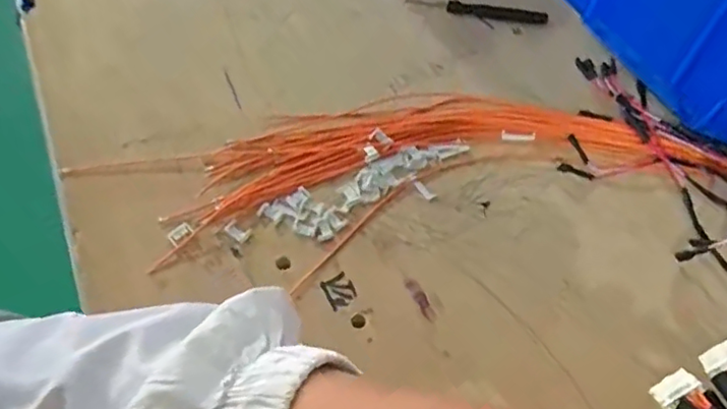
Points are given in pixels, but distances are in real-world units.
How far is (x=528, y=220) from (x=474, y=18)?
156 millimetres

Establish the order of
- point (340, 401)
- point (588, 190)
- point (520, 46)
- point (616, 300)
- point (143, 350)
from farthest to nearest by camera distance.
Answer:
point (520, 46), point (588, 190), point (616, 300), point (143, 350), point (340, 401)

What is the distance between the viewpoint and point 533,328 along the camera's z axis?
320mm

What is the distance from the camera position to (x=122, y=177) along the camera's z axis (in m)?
0.357

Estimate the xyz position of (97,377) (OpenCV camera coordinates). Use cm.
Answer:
(-9.7, 6.3, 22.7)

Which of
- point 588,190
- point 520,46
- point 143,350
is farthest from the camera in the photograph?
point 520,46

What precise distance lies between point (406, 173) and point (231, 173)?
10.0cm

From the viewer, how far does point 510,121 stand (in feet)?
1.250

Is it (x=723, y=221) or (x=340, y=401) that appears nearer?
(x=340, y=401)

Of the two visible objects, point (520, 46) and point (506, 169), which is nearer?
point (506, 169)

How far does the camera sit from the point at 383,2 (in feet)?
1.376

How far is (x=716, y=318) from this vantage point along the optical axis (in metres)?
0.317

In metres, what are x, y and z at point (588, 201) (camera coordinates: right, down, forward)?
(0.132, -0.001, 0.352)

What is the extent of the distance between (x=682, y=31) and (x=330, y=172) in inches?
9.17

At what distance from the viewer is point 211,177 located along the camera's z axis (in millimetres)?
354

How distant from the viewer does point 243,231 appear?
0.339 metres

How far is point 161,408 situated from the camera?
20.3 centimetres

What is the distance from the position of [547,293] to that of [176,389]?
20.3cm

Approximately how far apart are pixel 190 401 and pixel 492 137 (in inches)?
9.57

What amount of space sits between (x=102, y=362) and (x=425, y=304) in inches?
6.27

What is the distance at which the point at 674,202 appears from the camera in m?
0.353

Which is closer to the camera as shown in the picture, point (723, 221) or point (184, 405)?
point (184, 405)

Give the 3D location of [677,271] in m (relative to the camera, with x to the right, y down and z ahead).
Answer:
(0.175, 0.037, 0.331)
